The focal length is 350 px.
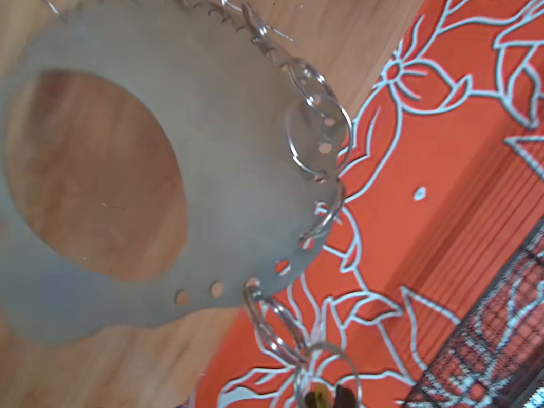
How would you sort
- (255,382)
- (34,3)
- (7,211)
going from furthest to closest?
1. (255,382)
2. (7,211)
3. (34,3)

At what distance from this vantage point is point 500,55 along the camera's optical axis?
1.379ft

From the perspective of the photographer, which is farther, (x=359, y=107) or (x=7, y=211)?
(x=359, y=107)

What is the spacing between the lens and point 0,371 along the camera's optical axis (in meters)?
0.325

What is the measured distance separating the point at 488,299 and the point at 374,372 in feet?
0.641

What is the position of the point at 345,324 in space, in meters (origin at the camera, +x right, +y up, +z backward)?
(0.118, -0.177, -0.526)

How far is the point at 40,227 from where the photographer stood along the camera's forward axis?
0.273 m

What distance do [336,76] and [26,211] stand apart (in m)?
0.319

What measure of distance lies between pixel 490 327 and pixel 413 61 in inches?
14.30

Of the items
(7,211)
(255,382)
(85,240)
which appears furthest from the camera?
(255,382)

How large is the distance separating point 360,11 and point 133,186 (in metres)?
0.288

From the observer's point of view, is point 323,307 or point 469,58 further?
point 323,307

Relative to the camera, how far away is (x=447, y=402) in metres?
0.428

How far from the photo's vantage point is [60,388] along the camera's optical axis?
0.390 meters

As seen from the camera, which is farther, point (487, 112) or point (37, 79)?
point (487, 112)

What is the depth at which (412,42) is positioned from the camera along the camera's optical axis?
48.5cm

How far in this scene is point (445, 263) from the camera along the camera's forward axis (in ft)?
1.465

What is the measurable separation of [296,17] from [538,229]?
0.367 m

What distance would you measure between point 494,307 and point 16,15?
1.675 ft

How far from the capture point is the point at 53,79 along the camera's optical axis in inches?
8.84

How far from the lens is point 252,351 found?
0.619m

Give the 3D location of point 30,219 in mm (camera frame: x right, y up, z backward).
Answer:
(-160, -10, -265)

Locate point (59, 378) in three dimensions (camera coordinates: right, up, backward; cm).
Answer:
(-20.5, -16.3, -38.0)
